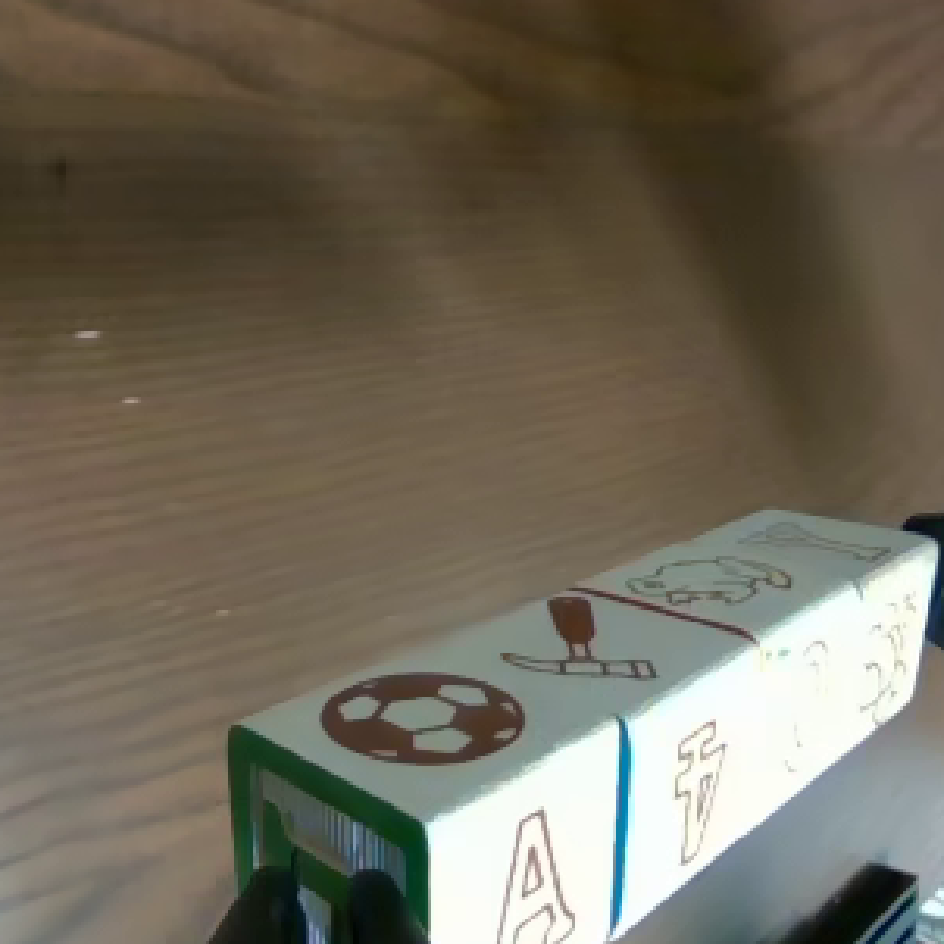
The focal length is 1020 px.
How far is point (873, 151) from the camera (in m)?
0.465
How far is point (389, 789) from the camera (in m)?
0.093
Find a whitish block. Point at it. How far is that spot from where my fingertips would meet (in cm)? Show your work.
Where the fingertips would meet: pixel (312, 921), depth ≈ 9.5 cm
Whitish block: pixel (536, 767), depth ≈ 9.7 cm
Forward = object depth − fingertip depth = 9.7 − 9.5 = 0.2 cm
Right of the fingertips ≈ 2.1 cm
Down from the fingertips ≈ -1.4 cm
Total distance = √(forward² + right² + down²) = √(0.2² + 2.1² + (-1.4)²) = 2.5 cm
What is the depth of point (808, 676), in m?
0.133
